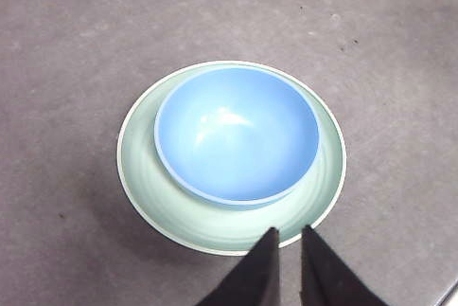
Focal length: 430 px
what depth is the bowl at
About 16.0in
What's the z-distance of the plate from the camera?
About 15.1in
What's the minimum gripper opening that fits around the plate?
About 7.8in
